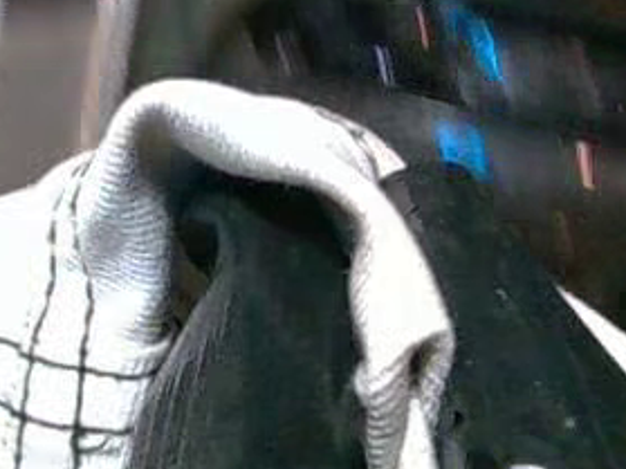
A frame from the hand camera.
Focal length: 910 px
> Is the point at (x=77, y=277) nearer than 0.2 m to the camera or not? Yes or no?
Yes
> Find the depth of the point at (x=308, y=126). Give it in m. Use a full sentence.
The point at (x=308, y=126) lies at roughly 0.079 m from the camera.
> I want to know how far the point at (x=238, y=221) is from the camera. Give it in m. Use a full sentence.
Relative to the camera, the point at (x=238, y=221) sits at a depth of 0.079 m.
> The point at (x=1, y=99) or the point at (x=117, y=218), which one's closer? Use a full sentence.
Between the point at (x=117, y=218) and the point at (x=1, y=99), the lens is nearest to the point at (x=117, y=218).
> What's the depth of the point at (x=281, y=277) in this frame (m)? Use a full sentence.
The distance from the camera to the point at (x=281, y=277) is 0.072 m.
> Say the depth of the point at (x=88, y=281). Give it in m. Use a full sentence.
From the lens, the point at (x=88, y=281) is about 0.089 m away.
